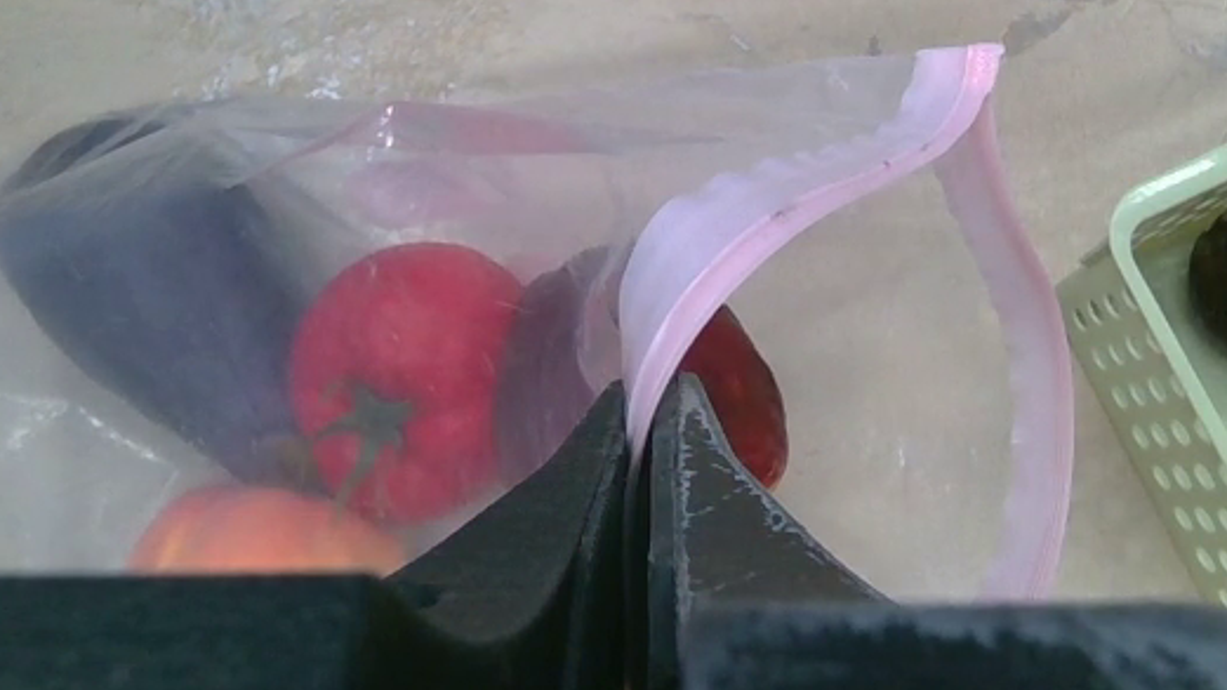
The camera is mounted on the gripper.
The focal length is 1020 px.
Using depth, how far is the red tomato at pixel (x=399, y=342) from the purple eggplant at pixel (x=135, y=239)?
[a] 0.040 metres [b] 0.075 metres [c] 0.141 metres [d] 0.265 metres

c

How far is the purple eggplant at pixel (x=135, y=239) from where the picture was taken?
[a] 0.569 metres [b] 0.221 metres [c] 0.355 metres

c

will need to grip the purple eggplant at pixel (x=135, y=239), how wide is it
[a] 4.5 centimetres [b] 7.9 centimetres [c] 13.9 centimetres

b

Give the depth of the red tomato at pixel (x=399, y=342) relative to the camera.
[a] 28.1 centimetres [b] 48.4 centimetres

a

